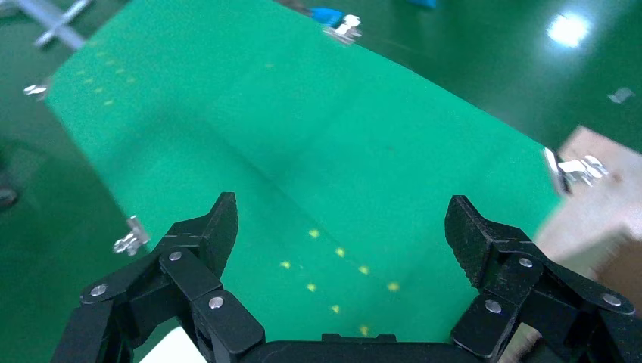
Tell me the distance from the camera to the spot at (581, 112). 63.3 centimeters
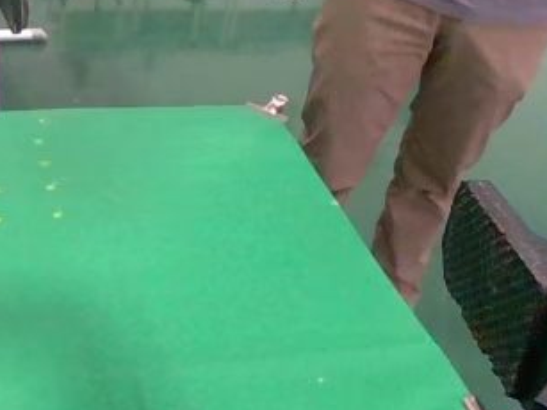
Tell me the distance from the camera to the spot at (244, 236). 102.0 centimeters
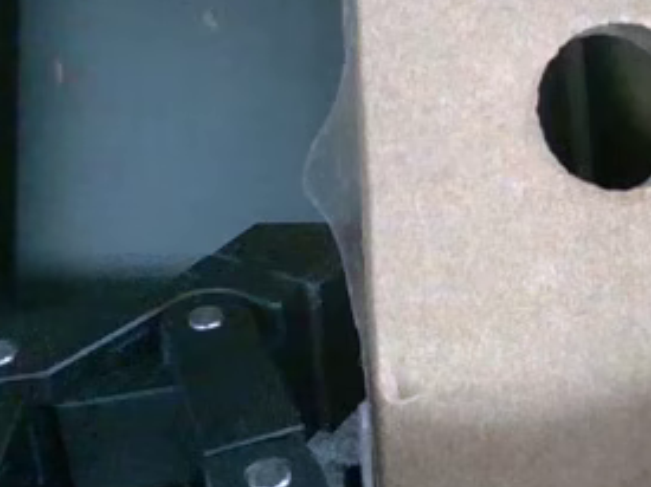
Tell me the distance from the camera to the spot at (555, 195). 11.3 centimeters
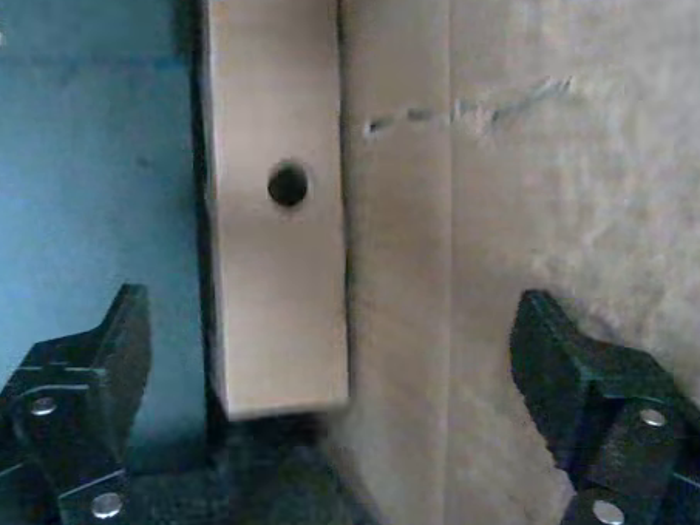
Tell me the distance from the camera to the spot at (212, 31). 24.5 centimeters
